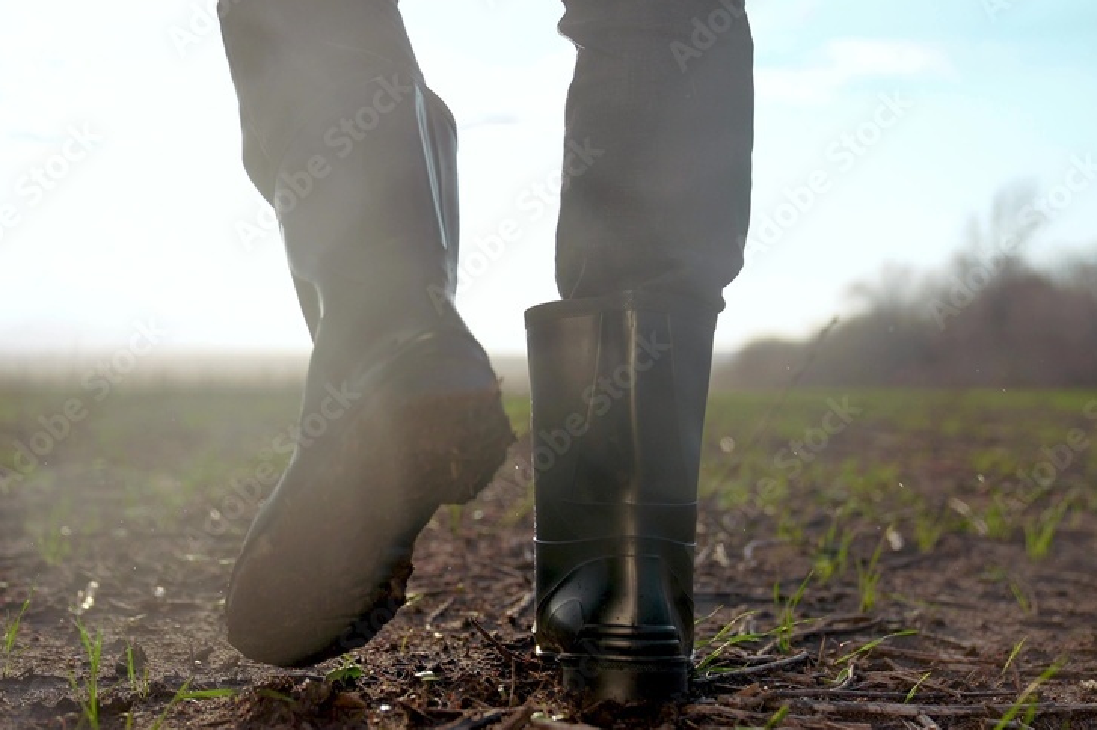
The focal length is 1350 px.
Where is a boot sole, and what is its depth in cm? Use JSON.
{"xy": [370, 528], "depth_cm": 98.7}
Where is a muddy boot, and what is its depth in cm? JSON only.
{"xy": [367, 379], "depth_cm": 96.8}
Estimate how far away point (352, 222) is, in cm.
101.7
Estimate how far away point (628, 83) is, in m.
1.059
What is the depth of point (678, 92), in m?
1.055
